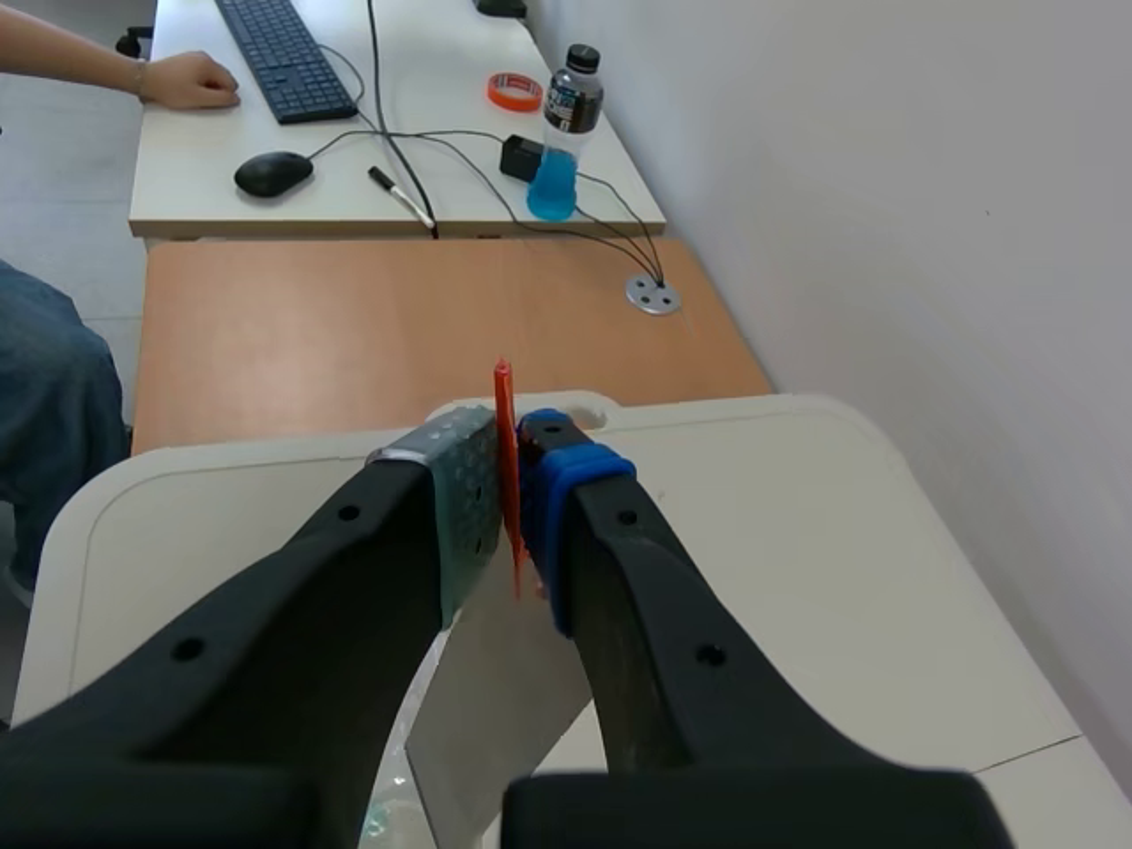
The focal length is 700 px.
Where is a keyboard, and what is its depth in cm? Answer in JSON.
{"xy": [282, 59], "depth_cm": 103.5}
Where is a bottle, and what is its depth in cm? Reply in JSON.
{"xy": [561, 133], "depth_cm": 88.2}
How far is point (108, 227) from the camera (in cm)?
166.7
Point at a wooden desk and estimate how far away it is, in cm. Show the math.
Location: (352, 335)
Opposite edges: (140, 348), (719, 295)
Size in pixels = sqrt((719 - 140)**2 + (348 - 295)**2) = 581 px
Actual size ~ 69.1 cm
Distance from the camera = focal length * actual size / size in pixels = 700 * 69.1 / 581 = 83.3 cm
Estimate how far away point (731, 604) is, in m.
0.42
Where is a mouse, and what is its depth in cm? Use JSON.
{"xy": [275, 172], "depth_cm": 85.5}
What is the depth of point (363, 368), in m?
0.74
